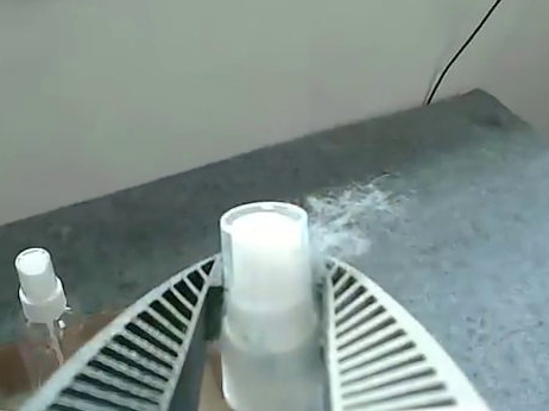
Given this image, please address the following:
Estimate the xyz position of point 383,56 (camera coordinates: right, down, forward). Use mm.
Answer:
(131, -180, 648)

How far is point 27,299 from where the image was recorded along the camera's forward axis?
292mm

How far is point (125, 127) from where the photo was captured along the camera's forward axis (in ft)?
1.649

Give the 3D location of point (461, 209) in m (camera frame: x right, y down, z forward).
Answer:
(0.194, 0.004, 0.570)

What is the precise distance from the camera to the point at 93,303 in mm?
437

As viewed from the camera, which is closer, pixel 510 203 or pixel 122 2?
pixel 122 2

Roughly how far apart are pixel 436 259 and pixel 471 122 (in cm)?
27.9

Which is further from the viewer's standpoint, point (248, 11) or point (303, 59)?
point (303, 59)

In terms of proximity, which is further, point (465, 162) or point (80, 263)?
point (465, 162)

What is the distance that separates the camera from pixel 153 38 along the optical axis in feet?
1.542

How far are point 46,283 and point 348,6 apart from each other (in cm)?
43.5

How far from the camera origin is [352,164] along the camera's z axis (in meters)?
0.619

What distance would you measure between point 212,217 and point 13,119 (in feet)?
0.653

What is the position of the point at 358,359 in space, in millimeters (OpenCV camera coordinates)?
(15, 27, 97)

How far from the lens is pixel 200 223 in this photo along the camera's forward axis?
1.710ft

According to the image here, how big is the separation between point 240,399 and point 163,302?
1.23 inches

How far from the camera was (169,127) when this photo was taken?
532 millimetres

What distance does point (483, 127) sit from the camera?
70.6cm

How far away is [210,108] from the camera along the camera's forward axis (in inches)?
21.60

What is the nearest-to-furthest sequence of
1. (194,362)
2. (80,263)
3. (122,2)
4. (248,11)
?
(194,362), (122,2), (80,263), (248,11)

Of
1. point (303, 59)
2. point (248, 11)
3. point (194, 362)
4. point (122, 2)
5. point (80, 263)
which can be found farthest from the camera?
point (303, 59)

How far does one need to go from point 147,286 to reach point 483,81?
1.923 feet

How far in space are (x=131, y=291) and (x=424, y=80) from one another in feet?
1.580
